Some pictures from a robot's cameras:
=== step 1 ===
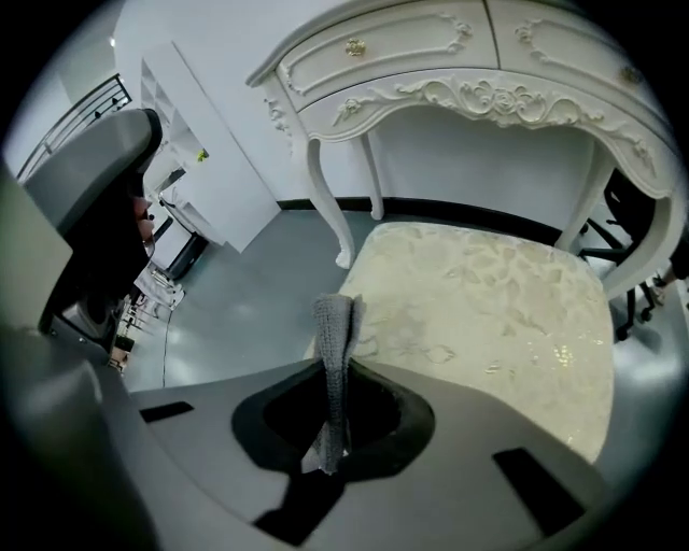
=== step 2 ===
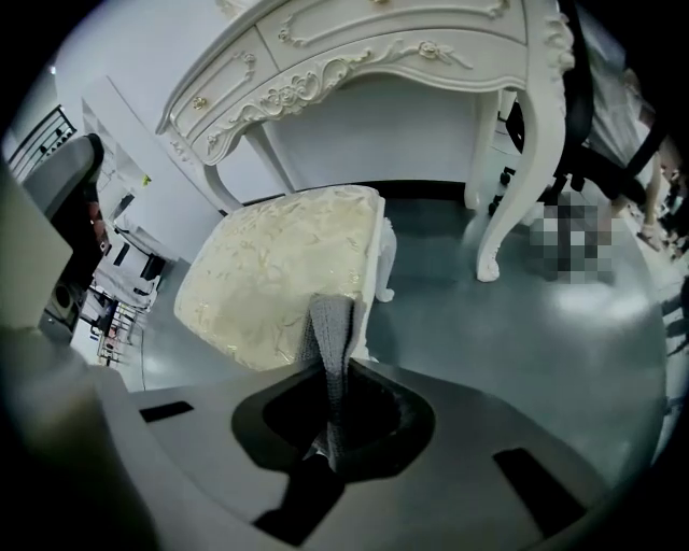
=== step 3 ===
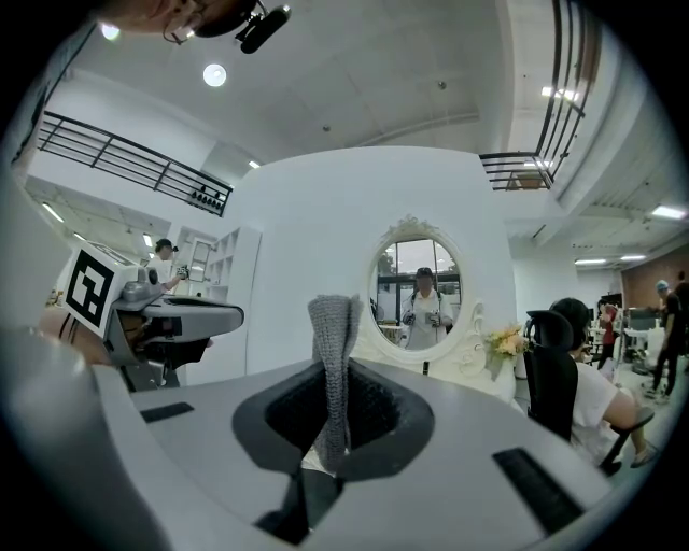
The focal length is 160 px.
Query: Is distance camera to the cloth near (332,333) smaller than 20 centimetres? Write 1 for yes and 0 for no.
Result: 1
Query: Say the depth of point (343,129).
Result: 359.7 centimetres
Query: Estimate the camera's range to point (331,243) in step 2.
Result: 15.4 centimetres
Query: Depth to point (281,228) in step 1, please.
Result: 123.4 centimetres
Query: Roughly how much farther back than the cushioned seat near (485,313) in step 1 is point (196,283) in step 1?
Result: 128.5 centimetres
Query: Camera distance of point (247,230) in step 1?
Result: 124.5 centimetres
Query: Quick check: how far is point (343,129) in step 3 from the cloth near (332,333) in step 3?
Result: 546.1 centimetres
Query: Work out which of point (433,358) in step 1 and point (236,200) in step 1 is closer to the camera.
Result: point (433,358) in step 1
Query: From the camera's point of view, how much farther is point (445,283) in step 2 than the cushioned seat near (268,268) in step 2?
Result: 35.1 centimetres
